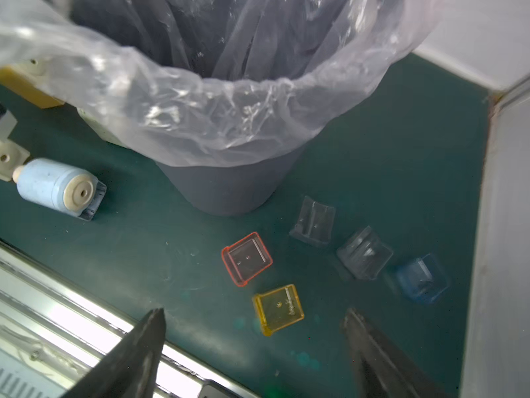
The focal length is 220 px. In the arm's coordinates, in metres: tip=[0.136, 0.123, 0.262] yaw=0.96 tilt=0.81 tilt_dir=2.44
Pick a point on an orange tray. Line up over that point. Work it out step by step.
Orange tray: pixel (247, 258)
Spot straight below the gripper: (237, 291)
Offset right in the picture ~ 0.016 m
Offset up in the picture ~ 0.044 m
Picture right, in the arm's axes = (cos(yaw), sin(yaw)) = (cos(0.96), sin(0.96)) = (0.574, 0.819)
Picture up, in the arm's axes = (-sin(yaw), cos(yaw)) = (-0.819, 0.574)
Move = offset right * picture right + offset up * picture up = 0.016 * (0.574, 0.819) + 0.044 * (-0.819, 0.574) = (-0.027, 0.038) m
Target = tip + move = (0.136, 0.123) + (-0.027, 0.038) = (0.109, 0.161) m
Distance to move = sqrt((-0.027)**2 + 0.038**2) = 0.047 m
Already lined up (within 0.02 m)? 0.047 >= 0.02, so no
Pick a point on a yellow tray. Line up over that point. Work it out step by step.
Yellow tray: pixel (278, 307)
Spot straight below the gripper: (237, 291)
Offset right in the picture ~ 0.061 m
Offset up in the picture ~ -0.021 m
Picture right, in the arm's axes = (cos(yaw), sin(yaw)) = (cos(0.96), sin(0.96)) = (0.574, 0.819)
Picture up, in the arm's axes = (-sin(yaw), cos(yaw)) = (-0.819, 0.574)
Move = offset right * picture right + offset up * picture up = 0.061 * (0.574, 0.819) + (-0.021) * (-0.819, 0.574) = (0.052, 0.038) m
Target = tip + move = (0.136, 0.123) + (0.052, 0.038) = (0.188, 0.161) m
Distance to move = sqrt(0.052**2 + 0.038**2) = 0.064 m
Already lined up (within 0.02 m)? 0.064 >= 0.02, so no
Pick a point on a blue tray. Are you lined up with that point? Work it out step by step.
Blue tray: pixel (422, 277)
Spot straight below the gripper: (237, 291)
Offset right in the picture ~ 0.307 m
Offset up in the picture ~ 0.020 m
Picture right, in the arm's axes = (cos(yaw), sin(yaw)) = (cos(0.96), sin(0.96)) = (0.574, 0.819)
Picture up, in the arm's axes = (-sin(yaw), cos(yaw)) = (-0.819, 0.574)
Move = offset right * picture right + offset up * picture up = 0.307 * (0.574, 0.819) + 0.020 * (-0.819, 0.574) = (0.160, 0.263) m
Target = tip + move = (0.136, 0.123) + (0.160, 0.263) = (0.296, 0.386) m
Distance to move = sqrt(0.160**2 + 0.263**2) = 0.308 m
Lined up (within 0.02 m)? 0.308 >= 0.02, so no
